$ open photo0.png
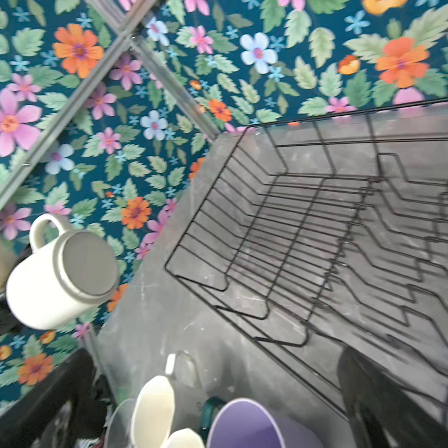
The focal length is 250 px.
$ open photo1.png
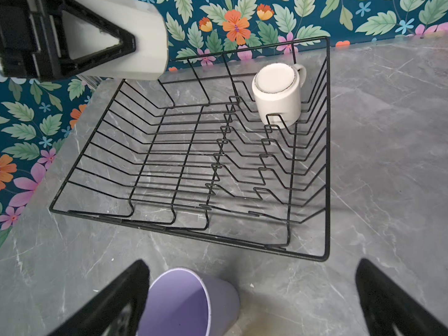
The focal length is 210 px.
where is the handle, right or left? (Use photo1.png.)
right
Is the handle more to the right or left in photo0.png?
left
